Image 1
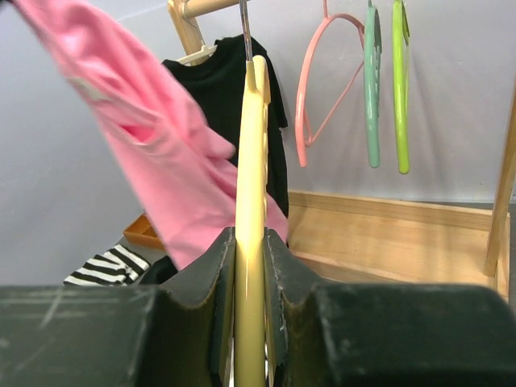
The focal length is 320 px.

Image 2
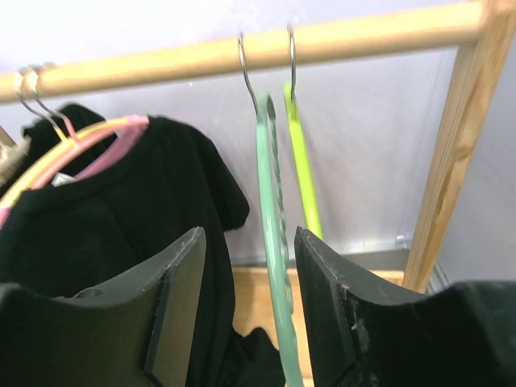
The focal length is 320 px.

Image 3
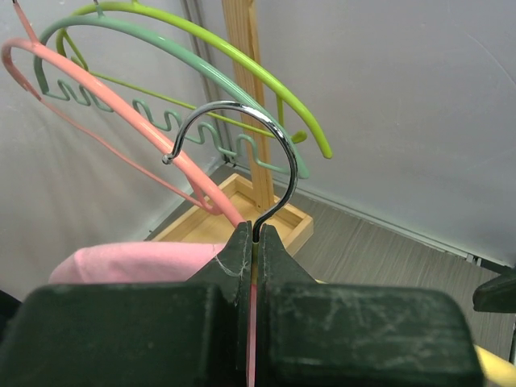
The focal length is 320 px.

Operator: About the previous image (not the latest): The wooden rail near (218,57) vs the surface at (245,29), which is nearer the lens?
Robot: the wooden rail near (218,57)
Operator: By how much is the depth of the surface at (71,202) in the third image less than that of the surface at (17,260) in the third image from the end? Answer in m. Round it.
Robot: 0.25 metres
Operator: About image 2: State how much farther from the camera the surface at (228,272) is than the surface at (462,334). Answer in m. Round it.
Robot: 0.54 metres
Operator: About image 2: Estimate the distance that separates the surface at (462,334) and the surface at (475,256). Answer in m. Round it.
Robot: 0.66 metres
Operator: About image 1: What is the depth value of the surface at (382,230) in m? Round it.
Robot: 0.76 metres
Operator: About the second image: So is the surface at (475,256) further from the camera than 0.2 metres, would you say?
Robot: yes
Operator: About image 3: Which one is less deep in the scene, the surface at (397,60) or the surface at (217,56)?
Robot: the surface at (397,60)
